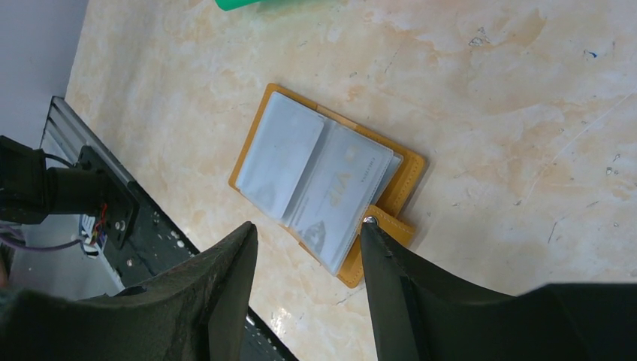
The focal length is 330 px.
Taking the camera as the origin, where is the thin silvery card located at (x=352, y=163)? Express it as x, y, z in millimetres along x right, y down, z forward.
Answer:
(23, -13, 226)
